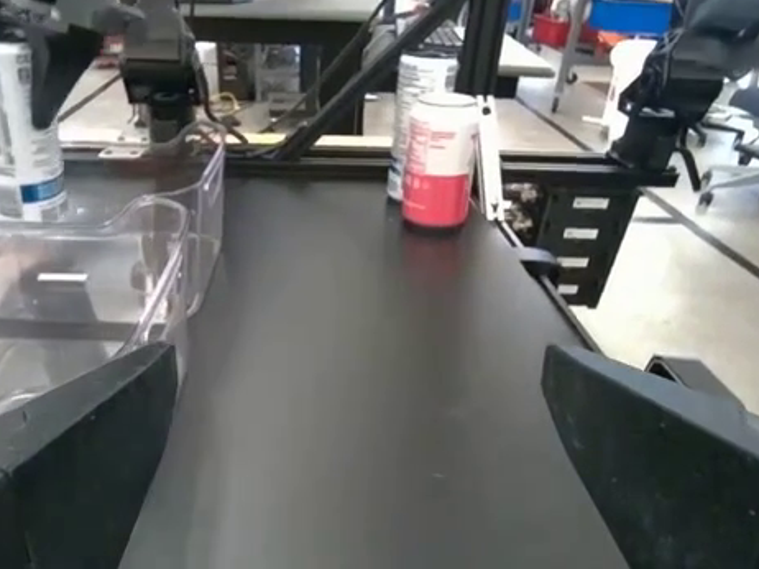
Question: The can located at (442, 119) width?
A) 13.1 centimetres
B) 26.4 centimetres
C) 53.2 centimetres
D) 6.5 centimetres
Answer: D)

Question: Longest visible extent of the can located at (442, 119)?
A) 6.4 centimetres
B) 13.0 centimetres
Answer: B)

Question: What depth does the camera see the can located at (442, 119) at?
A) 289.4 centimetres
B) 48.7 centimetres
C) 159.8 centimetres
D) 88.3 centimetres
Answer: B)

